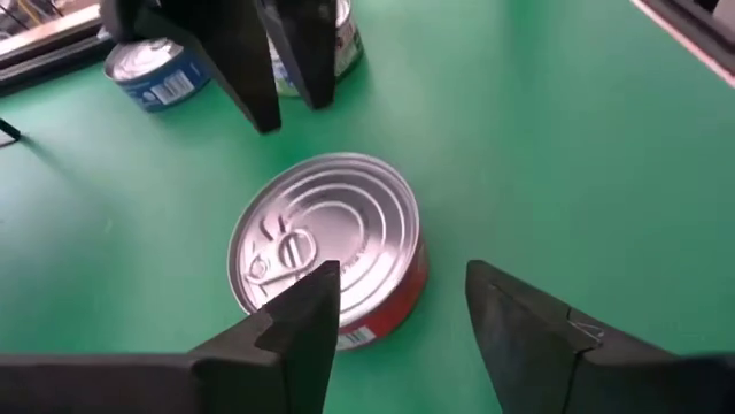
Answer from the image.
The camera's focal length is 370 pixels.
[INFO] the tin at x=331, y=247 sideways correction: Left 2.6 cm
